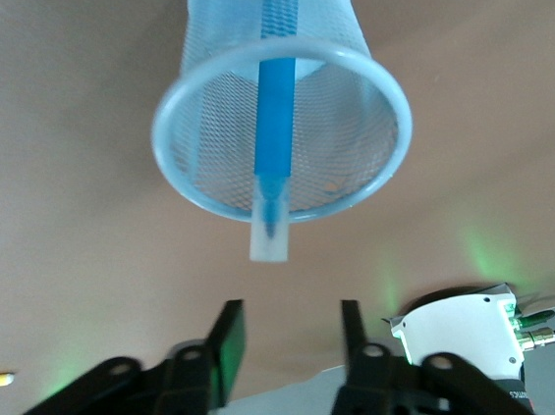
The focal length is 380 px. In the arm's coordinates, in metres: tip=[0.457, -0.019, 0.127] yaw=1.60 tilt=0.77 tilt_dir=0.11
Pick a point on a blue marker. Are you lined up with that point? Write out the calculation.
Blue marker: pixel (275, 131)
Spot straight below the gripper: (280, 116)
Offset right in the picture ≈ 0.000 m
Offset up in the picture ≈ 0.058 m (measured parallel to the ground, though from here the point appears below the landing spot)
Picture right, in the arm's axes = (cos(yaw), sin(yaw)) = (cos(1.60), sin(1.60)) = (-0.029, 1.000)
Picture up, in the arm's axes = (-sin(yaw), cos(yaw)) = (-1.000, -0.029)
Move = offset right × picture right + offset up × picture up = 0.000 × (-0.029, 1.000) + 0.058 × (-1.000, -0.029) = (-0.058, -0.002) m
New position = tip + move = (0.457, -0.019) + (-0.058, -0.002) = (0.399, -0.021) m
Length of the move = √((-0.058)² + (-0.002)²) = 0.058 m
Lined up (within 0.02 m)? 0.058 ≥ 0.02, so no
